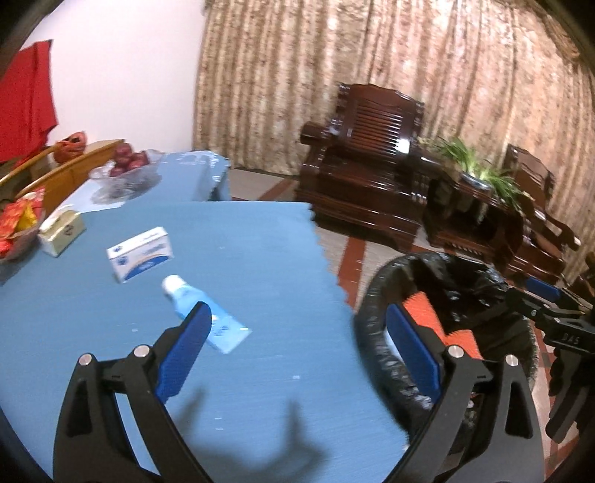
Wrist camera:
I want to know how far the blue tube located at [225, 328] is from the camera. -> 0.258 m.
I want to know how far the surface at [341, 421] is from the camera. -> 0.180 m.
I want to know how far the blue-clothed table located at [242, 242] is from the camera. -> 0.408 m.
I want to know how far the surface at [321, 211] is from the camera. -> 1.372 m.
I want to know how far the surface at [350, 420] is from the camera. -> 0.181 m.
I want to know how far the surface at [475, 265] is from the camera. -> 0.354 m.
